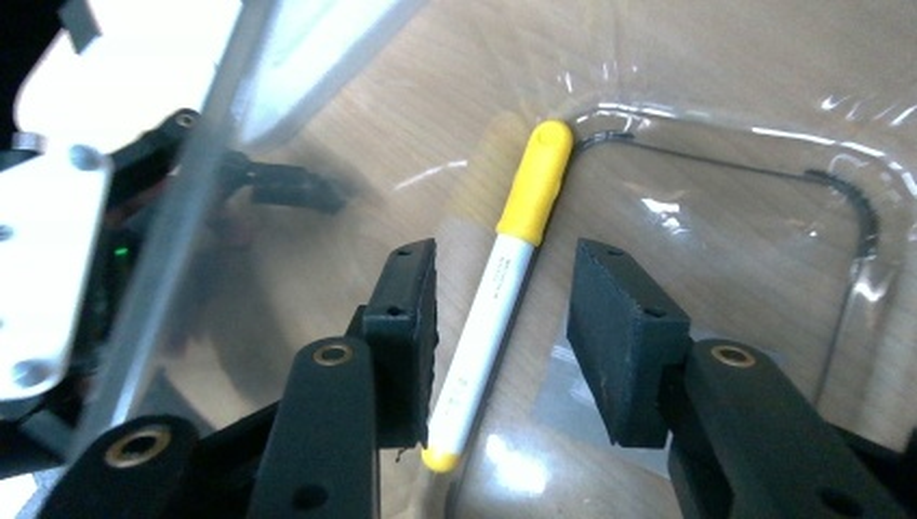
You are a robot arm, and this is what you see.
> Estimate the physical length of the yellow marker at (539,176) from the picture. Measure in m. Digits only.
0.137
> Before I do anything, I need to know how wide the yellow marker at (539,176) is. Measure in m. Digits only.
0.013
